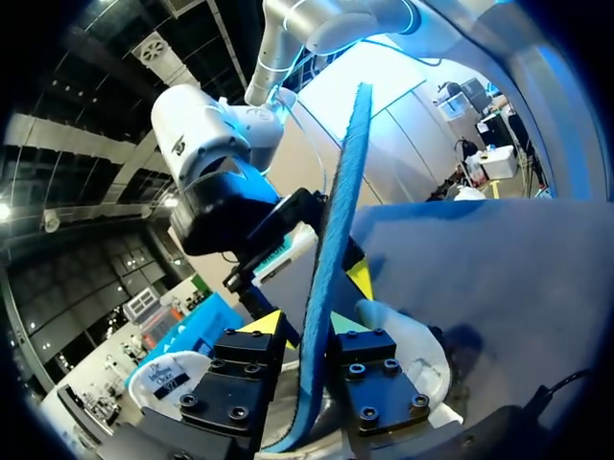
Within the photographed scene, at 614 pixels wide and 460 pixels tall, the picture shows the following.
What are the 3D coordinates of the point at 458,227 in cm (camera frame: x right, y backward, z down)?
(25.7, -27.1, -1.2)

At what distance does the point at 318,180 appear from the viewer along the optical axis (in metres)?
2.072

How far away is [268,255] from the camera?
0.624 feet

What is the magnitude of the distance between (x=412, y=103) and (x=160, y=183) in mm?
7134

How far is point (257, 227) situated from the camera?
0.565 feet

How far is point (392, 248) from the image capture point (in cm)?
39.0

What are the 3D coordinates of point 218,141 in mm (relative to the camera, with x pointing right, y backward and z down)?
(-89, -177, -95)

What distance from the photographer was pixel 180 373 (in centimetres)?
10.5

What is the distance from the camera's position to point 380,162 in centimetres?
200.9

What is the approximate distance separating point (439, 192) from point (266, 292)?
2.319 metres

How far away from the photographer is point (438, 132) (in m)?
1.901

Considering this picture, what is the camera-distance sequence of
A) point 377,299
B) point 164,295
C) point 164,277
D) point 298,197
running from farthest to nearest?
point 164,277
point 164,295
point 377,299
point 298,197

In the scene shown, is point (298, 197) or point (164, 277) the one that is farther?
point (164, 277)

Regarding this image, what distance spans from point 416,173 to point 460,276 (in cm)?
228.6

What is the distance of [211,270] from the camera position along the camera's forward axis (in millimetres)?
2320

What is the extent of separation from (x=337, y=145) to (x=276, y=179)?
73.4 cm

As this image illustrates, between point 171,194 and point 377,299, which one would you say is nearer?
point 377,299

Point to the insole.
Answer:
(339, 211)
